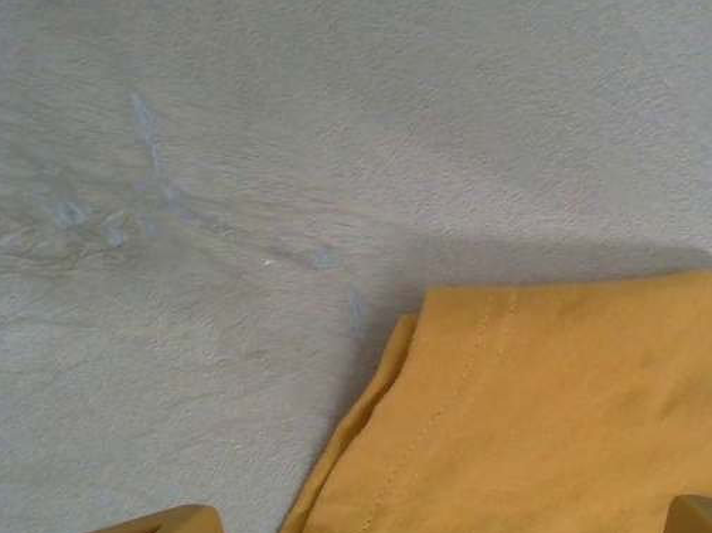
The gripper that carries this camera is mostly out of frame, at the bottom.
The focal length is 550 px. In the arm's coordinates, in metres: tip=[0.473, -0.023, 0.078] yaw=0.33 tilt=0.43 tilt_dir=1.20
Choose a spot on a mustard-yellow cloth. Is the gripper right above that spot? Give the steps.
Mustard-yellow cloth: pixel (476, 520)
Going straight down, the gripper lands at: (383, 432)
Gap right in the picture: about 0.028 m
Gap up in the picture: about -0.032 m
Picture right, in the arm's axes = (cos(yaw), sin(yaw)) = (cos(0.33), sin(0.33)) = (0.946, 0.324)
Picture up, in the arm's axes = (-sin(yaw), cos(yaw)) = (-0.324, 0.946)
Move = gap right * picture right + gap up * picture up = 0.028 * (0.946, 0.324) + (-0.032) * (-0.324, 0.946) = (0.037, -0.021) m
Goal = tip + move = (0.473, -0.023) + (0.037, -0.021) = (0.510, -0.044) m
Length of the move = sqrt(0.037^2 + (-0.021)^2) = 0.043 m
Lined up (within 0.02 m)? 0.043 >= 0.02, so no
